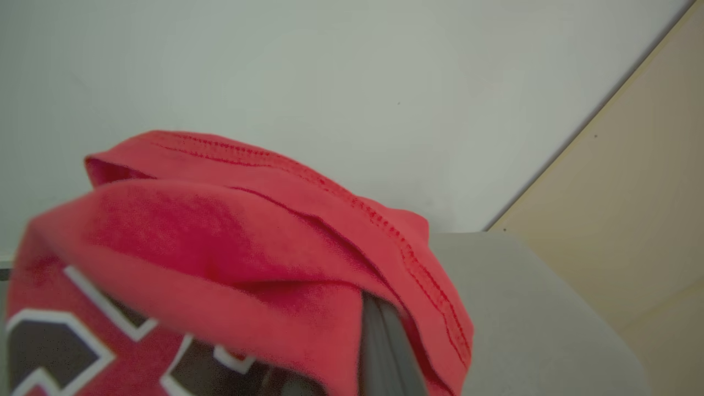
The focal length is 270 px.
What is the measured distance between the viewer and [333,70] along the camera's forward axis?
395 millimetres

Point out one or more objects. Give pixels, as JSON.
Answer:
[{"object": "red jersey", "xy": [219, 247]}, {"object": "light-grey sofa", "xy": [522, 308]}]

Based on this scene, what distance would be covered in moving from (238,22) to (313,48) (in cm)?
9.8

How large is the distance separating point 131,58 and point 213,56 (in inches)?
3.77

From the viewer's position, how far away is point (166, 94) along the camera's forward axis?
349 mm

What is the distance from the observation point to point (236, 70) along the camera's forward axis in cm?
35.7

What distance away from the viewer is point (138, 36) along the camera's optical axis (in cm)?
30.5

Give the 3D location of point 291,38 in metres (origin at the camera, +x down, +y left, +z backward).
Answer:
(-0.242, 0.081, -0.353)

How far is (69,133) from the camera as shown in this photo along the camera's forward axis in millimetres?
339

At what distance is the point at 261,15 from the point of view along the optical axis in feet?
1.071

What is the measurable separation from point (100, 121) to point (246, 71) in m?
0.204

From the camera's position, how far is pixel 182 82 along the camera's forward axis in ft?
1.137

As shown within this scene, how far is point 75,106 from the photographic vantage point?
1.069 ft

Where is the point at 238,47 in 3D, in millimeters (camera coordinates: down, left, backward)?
(-223, 147, -342)

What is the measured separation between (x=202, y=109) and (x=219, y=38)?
0.096 meters
